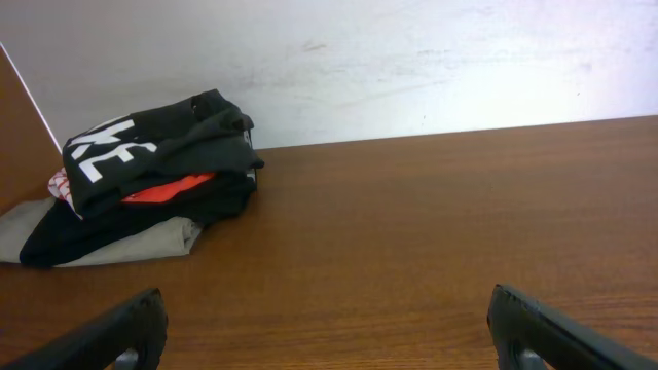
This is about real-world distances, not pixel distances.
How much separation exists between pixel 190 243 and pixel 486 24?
54.1 cm

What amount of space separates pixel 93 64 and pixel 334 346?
61.2 cm

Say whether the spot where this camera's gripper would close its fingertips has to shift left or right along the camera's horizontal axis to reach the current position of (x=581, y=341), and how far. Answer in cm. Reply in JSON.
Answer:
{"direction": "right", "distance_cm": 4.9}

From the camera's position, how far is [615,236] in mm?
340

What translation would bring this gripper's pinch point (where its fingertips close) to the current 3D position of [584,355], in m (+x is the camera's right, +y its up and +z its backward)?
(0.048, 0.002, 0.034)

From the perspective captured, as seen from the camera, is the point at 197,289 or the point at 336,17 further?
the point at 336,17

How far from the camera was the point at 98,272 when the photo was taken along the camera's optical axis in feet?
1.243

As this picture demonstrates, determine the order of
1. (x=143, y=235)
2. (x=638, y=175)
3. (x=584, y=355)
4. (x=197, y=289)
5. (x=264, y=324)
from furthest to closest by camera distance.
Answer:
(x=638, y=175)
(x=143, y=235)
(x=197, y=289)
(x=264, y=324)
(x=584, y=355)

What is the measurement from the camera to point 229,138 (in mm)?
440

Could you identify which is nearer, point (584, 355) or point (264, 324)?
point (584, 355)

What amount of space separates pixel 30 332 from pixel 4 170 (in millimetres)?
373

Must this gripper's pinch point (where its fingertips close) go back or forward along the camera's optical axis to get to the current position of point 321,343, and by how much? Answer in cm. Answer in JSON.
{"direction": "forward", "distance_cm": 17.8}

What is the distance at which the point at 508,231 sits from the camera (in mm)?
366

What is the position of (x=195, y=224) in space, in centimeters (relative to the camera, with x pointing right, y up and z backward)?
(-16.4, -4.7, -40.6)

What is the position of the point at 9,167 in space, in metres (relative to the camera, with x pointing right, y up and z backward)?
(-0.531, 0.032, -0.547)

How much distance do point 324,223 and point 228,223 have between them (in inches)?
5.04

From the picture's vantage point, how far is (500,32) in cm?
53.0

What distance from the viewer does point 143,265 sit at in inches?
15.01

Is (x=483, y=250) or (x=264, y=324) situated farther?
(x=483, y=250)

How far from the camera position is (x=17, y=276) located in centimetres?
38.7

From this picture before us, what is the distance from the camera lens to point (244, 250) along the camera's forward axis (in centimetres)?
38.8

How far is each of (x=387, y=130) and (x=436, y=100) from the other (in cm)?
10.0

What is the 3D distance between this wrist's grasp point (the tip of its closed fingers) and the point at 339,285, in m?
0.239

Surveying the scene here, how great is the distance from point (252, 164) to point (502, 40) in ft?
1.462

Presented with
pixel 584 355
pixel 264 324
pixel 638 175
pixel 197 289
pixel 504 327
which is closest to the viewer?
pixel 584 355

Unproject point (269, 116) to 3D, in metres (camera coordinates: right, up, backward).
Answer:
(-0.111, 0.127, -0.612)

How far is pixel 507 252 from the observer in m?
0.340
